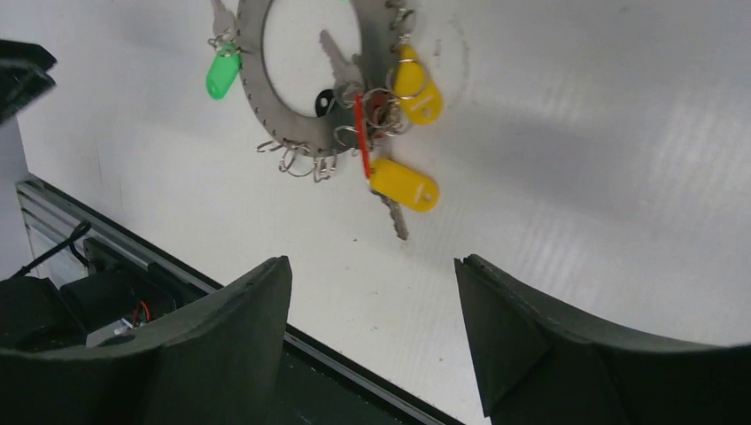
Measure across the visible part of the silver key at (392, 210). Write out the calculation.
True span ≈ 3.1 cm
Edge pixels: (384, 196), (408, 236)
Span in pixels = √((408 - 384)² + (236 - 196)²) = 47 px
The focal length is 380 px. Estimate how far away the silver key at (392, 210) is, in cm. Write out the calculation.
Depth = focal length × true span / span in pixels = 380 × 3.1 / 47 = 25.1 cm
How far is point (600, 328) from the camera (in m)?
0.076
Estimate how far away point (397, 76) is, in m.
0.219
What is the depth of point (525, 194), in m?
0.206
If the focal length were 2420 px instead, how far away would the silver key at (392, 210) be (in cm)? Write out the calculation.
Depth = focal length × true span / span in pixels = 2420 × 3.1 / 47 = 159.6 cm
